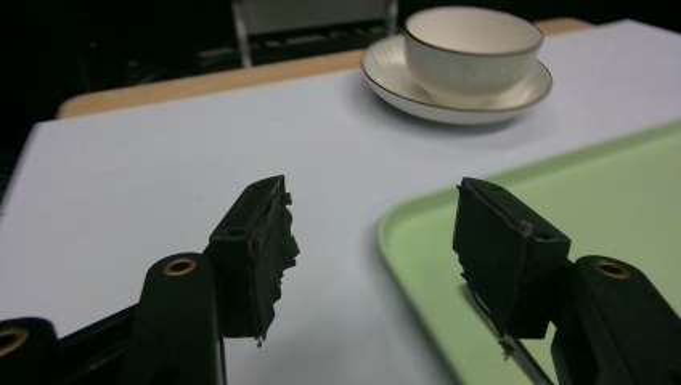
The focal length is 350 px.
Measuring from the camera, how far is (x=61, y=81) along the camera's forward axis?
3.857 feet

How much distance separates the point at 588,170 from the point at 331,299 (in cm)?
22.4

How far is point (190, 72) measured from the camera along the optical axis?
1587 millimetres

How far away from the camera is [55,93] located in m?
1.194

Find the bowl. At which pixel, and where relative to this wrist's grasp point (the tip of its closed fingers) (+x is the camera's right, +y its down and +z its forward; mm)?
(469, 40), offset (116, -156, 225)

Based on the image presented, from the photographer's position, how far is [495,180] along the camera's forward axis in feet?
0.807

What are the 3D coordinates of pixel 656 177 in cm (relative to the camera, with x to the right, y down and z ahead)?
(23.9, -1.2, 26.3)

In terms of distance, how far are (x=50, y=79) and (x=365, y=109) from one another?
133.0cm

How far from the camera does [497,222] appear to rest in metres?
0.084

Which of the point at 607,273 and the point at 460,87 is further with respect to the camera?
the point at 460,87

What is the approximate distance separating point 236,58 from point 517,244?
7.012 feet

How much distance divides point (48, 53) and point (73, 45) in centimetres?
7.6

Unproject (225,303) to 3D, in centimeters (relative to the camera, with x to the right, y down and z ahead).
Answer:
(-2.5, 2.4, 7.6)

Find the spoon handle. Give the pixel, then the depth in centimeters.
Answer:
[521, 361], 16.1 centimeters

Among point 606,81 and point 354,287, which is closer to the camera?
point 354,287

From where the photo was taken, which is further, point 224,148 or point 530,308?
point 224,148

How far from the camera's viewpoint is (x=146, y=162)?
27.8cm

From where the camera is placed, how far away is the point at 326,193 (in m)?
0.252

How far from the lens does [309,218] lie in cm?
23.3
